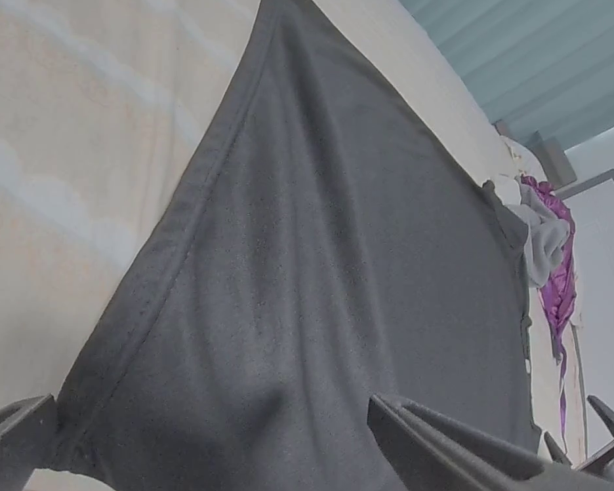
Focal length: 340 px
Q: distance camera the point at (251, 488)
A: Approximately 11.8 cm
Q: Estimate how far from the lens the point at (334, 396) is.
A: Approximately 16.6 cm
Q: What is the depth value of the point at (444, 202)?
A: Approximately 38.5 cm
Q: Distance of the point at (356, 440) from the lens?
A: Approximately 16.8 cm
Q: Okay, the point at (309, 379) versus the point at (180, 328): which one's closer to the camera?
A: The point at (180, 328)
